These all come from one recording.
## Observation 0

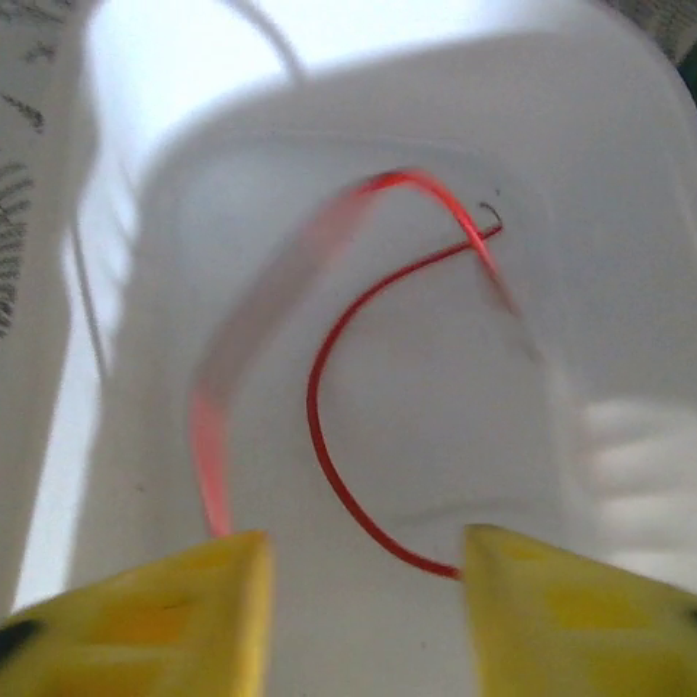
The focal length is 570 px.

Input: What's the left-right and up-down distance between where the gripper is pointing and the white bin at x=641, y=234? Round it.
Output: Right by 3 in / up by 1 in.
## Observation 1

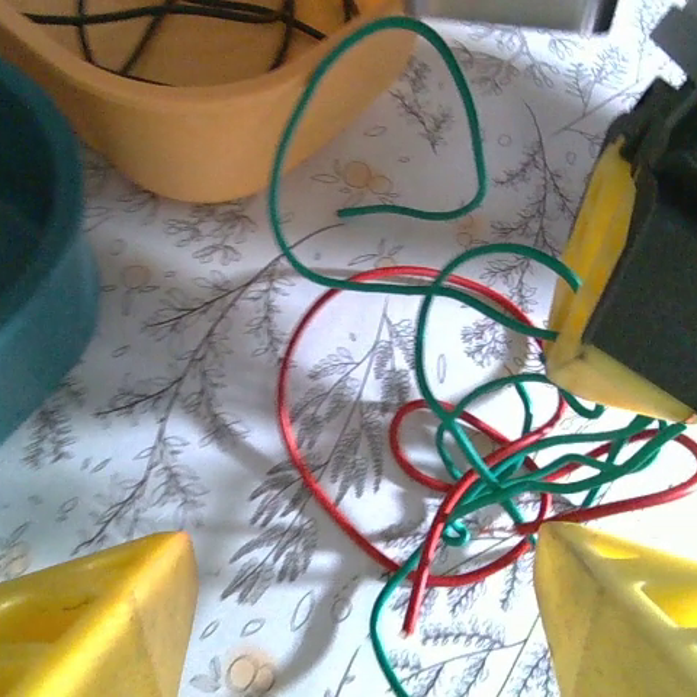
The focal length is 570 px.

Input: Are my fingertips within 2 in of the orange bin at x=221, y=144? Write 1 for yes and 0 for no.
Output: 0
